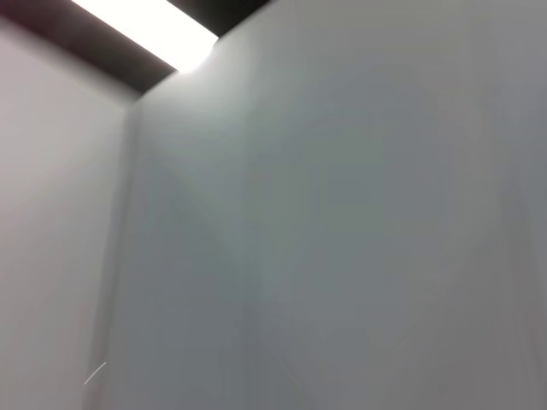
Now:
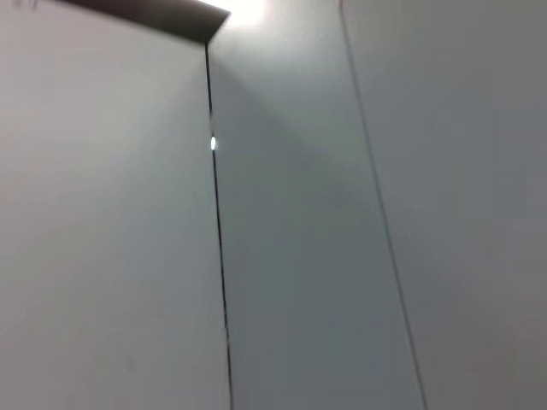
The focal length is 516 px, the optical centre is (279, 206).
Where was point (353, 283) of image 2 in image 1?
[216, 339]
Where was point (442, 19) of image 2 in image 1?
[309, 162]
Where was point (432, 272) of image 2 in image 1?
[275, 339]
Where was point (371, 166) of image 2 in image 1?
[245, 252]
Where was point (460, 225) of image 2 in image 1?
[298, 308]
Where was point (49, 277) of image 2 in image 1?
out of view
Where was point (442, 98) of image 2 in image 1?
[301, 217]
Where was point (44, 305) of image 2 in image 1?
out of view
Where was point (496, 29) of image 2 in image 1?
[340, 181]
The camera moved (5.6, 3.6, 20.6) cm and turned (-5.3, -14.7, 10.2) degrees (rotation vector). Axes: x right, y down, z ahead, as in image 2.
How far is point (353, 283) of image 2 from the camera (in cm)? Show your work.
Same point in image 1: (216, 339)
Lens distortion: small
Without the rotation = (216, 339) rotated by (5.3, 14.7, -10.2) degrees = (369, 287)
Shift in x = 369 - 353 = 16 px
Pixels from centre = 369 - 279 = 90 px
Depth = (focal length · move right - pixels from centre · move ahead) / shift = (516 · 5.6 - 90 · 20.6) / 16 = (2889.6 - 1854) / 16 = 1035.6 / 16 = 64.7 cm
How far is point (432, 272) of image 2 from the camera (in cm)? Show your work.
Same point in image 1: (275, 339)
Lens distortion: small
Without the rotation = (275, 339) rotated by (5.3, 14.7, -10.2) degrees = (428, 280)
Shift in y = 280 - 272 = 8 px, too small to triangulate
Depth by eye ≈ 54.8 cm
